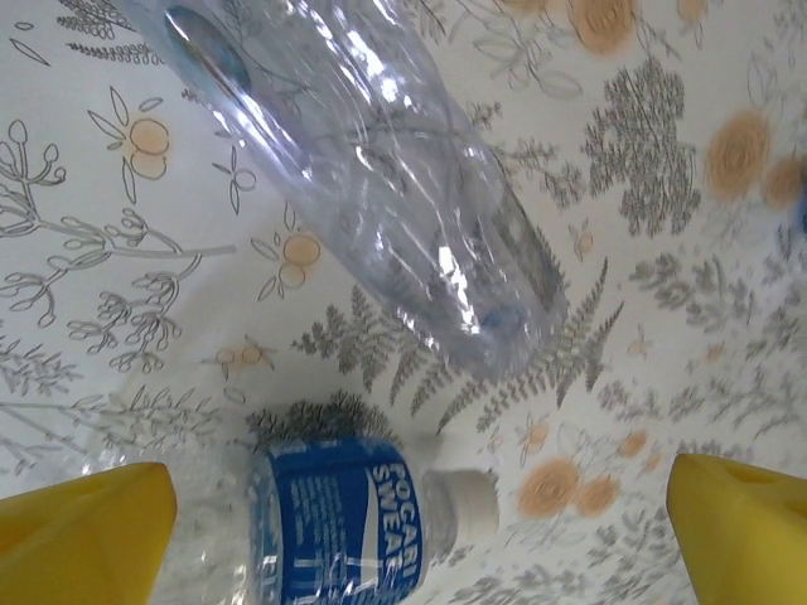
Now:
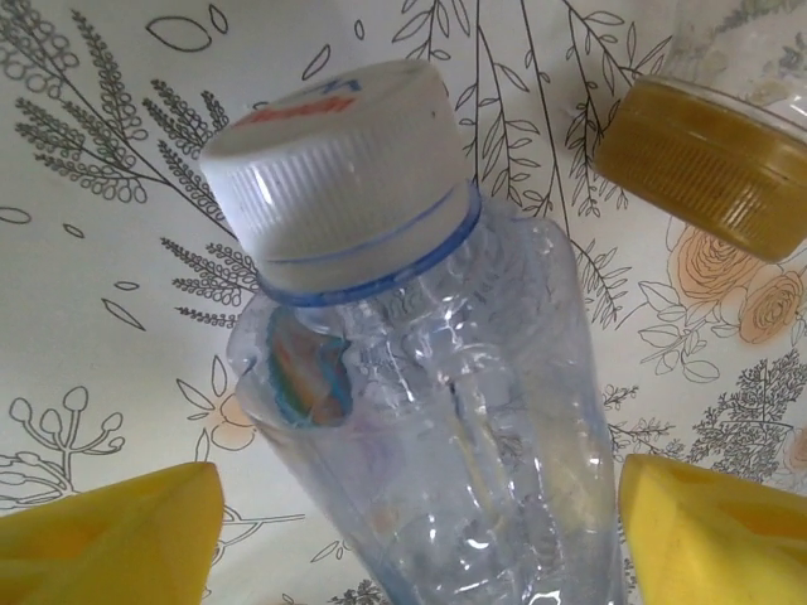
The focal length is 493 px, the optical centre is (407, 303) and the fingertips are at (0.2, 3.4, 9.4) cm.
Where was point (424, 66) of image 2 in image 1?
out of view
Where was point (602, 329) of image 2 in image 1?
[435, 44]
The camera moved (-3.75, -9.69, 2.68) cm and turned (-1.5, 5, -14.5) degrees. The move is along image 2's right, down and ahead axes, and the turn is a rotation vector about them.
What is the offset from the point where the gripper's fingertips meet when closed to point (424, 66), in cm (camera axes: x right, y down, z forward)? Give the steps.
In image 1: out of view, so can't triangulate
Depth ≈ 8.4 cm
Right of the camera = (x - centre x) · depth / focal length = (424 - 407) · 8.4 / 493 = 0.3 cm
Down from the camera = (y - centre y) · depth / focal length = (66 - 303) · 8.4 / 493 = -4.0 cm
Offset = (right, down, depth) - fingertips = (0.3, -4.0, 8.4) - (0.2, 3.4, 9.4) = (0.1, -7.4, -1.0) cm
Between the fingers? no
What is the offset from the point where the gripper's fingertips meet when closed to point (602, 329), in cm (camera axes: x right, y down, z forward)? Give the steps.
In image 1: (435, 44)
Lens distortion: small
With the camera's turn undone = (435, 44) rotated by (1.5, -5, 14.5) degrees = (459, 39)
Parallax in y = 39 - 329 = -290 px
Pixels from centre = 39 - 303 = -264 px
Depth = (focal length · move down - pixels from centre · move ahead) / parallax = (493 · (-9.69) - (-264) · 2.68) / (-290) = (-4777.17 - (-707.52)) / (-290) = -4069.65 / (-290) = 14.0 cm
Right of the camera = (x - centre x) · depth / focal length = (602 - 407) · 14.0 / 493 = 5.5 cm
Down from the camera = (y - centre y) · depth / focal length = (329 - 303) · 14.0 / 493 = 0.7 cm
Offset = (right, down, depth) - fingertips = (5.5, 0.7, 14.0) - (0.2, 3.4, 9.4) = (5.3, -2.7, 4.6) cm
Between the fingers? no
